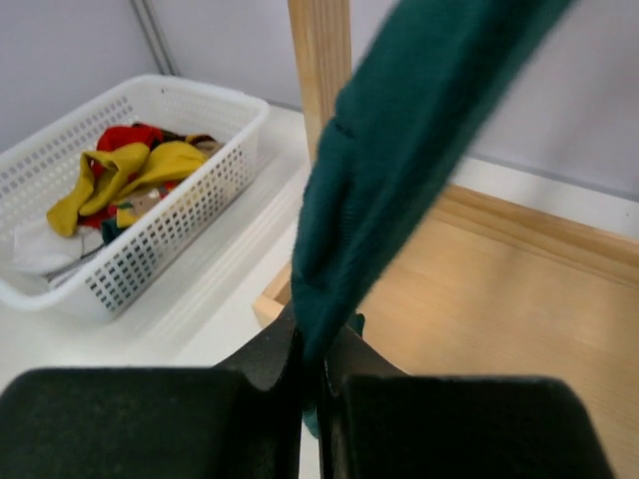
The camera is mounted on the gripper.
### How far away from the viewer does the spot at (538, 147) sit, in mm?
510 mm

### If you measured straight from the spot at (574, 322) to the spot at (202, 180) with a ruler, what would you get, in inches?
16 in

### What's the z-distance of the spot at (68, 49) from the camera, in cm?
66 cm

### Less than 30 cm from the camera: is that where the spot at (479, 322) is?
no

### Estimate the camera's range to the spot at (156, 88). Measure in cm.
57 cm

